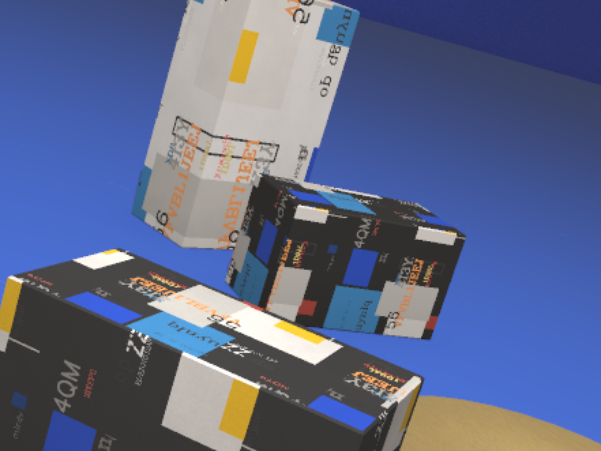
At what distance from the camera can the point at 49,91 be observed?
104.1 cm

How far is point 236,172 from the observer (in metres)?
0.694

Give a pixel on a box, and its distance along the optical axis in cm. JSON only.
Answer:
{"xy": [183, 427], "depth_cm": 32.7}

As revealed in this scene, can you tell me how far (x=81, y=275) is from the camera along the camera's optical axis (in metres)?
0.362

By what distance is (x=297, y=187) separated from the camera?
62.7 centimetres

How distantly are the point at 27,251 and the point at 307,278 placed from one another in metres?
0.152

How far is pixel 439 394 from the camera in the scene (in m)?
0.571

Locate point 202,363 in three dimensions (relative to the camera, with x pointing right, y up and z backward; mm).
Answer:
(-29, -41, -322)

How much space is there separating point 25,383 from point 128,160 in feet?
1.767

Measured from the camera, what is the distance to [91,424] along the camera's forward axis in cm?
33.9

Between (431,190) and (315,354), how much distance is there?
81.1cm

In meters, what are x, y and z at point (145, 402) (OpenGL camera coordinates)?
(-0.047, -0.054, -0.331)

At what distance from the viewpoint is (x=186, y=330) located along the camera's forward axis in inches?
13.46

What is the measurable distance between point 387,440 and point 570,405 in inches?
11.92

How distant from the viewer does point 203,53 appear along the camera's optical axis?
68.1 centimetres
